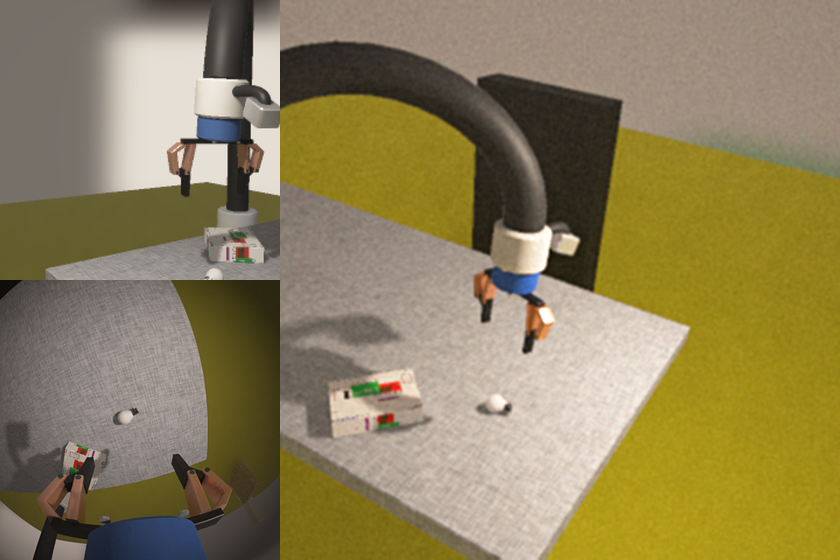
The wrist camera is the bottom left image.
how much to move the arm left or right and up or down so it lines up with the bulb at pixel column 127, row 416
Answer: left: 0.003 metres and up: 0.014 metres
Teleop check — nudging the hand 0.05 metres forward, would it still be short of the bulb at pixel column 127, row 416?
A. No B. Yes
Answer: B
